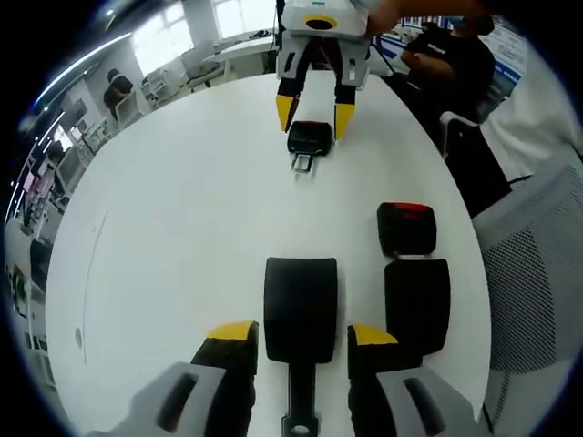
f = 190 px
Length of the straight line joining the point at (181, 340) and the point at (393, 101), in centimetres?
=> about 49.9 centimetres
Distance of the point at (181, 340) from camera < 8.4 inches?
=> yes
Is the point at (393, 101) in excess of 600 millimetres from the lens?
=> no
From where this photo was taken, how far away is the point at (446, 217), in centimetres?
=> about 17.1 centimetres
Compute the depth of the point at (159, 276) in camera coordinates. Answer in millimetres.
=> about 161 millimetres
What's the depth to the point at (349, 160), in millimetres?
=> about 211 millimetres
